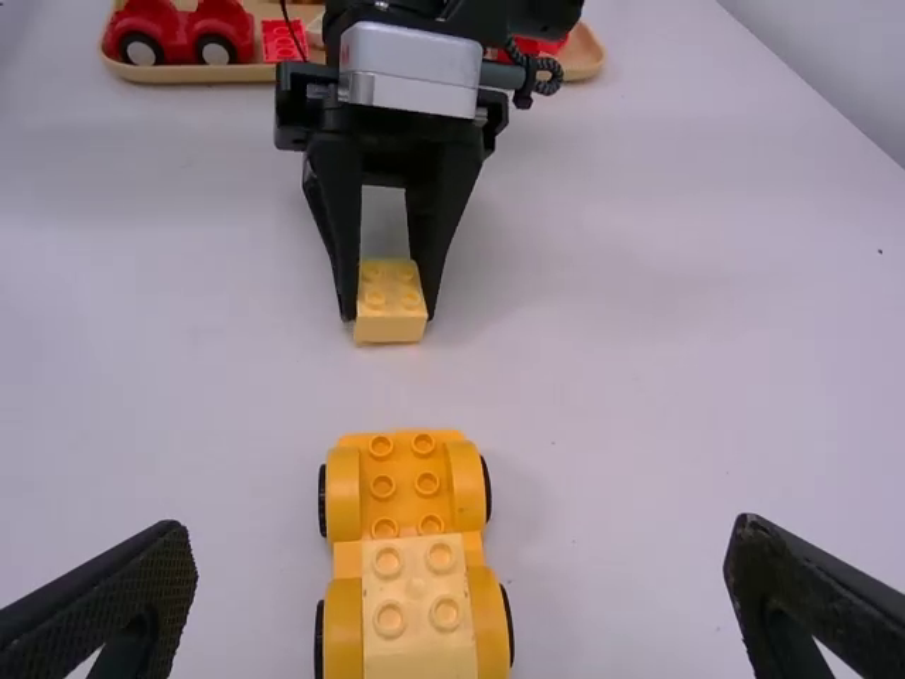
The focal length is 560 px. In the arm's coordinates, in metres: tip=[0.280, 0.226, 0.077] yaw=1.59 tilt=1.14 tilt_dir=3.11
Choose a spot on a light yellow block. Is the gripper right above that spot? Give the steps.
Light yellow block: pixel (419, 601)
Spot straight below the gripper: (427, 645)
Offset right in the picture ≈ -0.003 m
Offset up in the picture ≈ 0.011 m
Picture right, in the arm's axes = (cos(yaw), sin(yaw)) = (cos(1.59), sin(1.59)) = (-0.019, 1.000)
Picture up, in the arm's axes = (-sin(yaw), cos(yaw)) = (-1.000, -0.019)
Move = offset right × picture right + offset up × picture up = -0.003 × (-0.019, 1.000) + 0.011 × (-1.000, -0.019) = (-0.011, -0.003) m
Target = tip + move = (0.280, 0.226) + (-0.011, -0.003) = (0.269, 0.223) m
Length of the move = √((-0.011)² + (-0.003)²) = 0.011 m
Lined up (within 0.02 m)? 0.011 < 0.02, so yes
